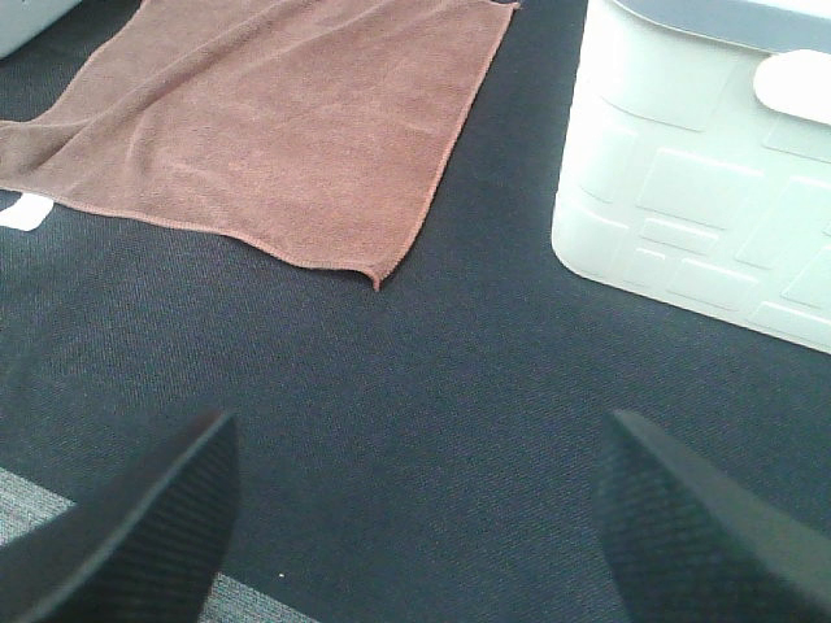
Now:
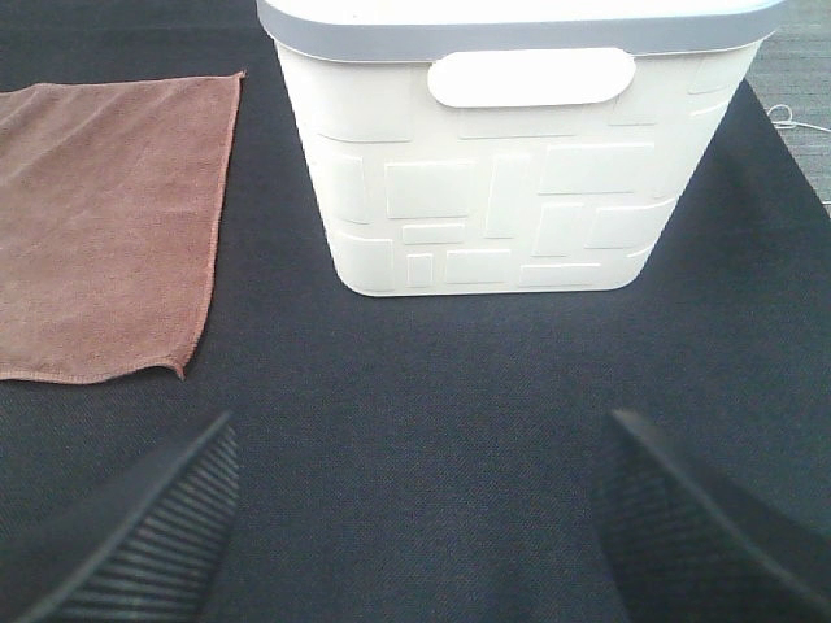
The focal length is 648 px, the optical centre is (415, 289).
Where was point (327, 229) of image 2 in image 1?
[561, 193]
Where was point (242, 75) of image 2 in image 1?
[516, 6]
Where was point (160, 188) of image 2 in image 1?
[407, 101]
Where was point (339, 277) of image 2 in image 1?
[552, 244]
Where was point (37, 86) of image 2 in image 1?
out of view
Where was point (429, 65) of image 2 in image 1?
[766, 56]
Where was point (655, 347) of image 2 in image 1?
out of view
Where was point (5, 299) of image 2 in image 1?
[249, 164]
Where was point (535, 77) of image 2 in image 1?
out of view
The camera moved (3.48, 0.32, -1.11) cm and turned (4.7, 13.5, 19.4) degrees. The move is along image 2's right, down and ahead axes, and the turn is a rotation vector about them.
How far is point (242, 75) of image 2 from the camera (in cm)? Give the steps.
In image 1: (516, 6)
Lens distortion: small
Corrected for the turn = (516, 6) rotated by (-4.7, -13.5, -19.4) degrees = (276, 73)
Shift in x = 276 - 242 = 34 px
Pixels from centre = 276 - 415 = -139 px
Depth = (focal length * move right - pixels from centre * move ahead) / shift = (648 * 3.48 - (-139) * (-1.11)) / 34 = (2255.04 - 154.29) / 34 = 2100.75 / 34 = 61.8 cm
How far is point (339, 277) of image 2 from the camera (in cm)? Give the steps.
In image 1: (552, 244)
Lens distortion: small
Corrected for the turn = (552, 244) rotated by (-4.7, -13.5, -19.4) degrees = (387, 280)
Shift in x = 387 - 339 = 48 px
Pixels from centre = 387 - 415 = -28 px
Depth = (focal length * move right - pixels from centre * move ahead) / shift = (648 * 3.48 - (-28) * (-1.11)) / 48 = (2255.04 - 31.08) / 48 = 2223.96 / 48 = 46.3 cm
